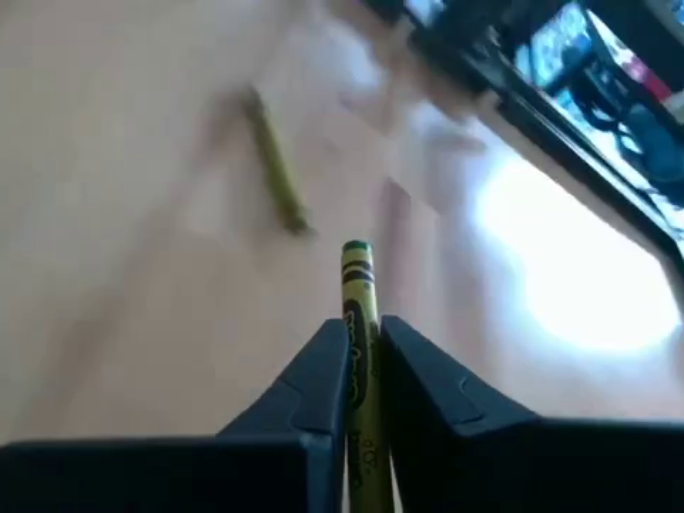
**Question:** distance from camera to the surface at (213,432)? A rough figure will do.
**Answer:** About 14 centimetres from the camera.

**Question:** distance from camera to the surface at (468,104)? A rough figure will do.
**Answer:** About 42 centimetres from the camera.

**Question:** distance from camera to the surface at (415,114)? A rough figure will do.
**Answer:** About 34 centimetres from the camera.

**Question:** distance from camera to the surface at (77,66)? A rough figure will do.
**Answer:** About 17 centimetres from the camera.

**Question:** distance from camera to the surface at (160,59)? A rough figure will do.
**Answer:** About 20 centimetres from the camera.

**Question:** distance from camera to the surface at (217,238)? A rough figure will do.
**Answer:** About 17 centimetres from the camera.

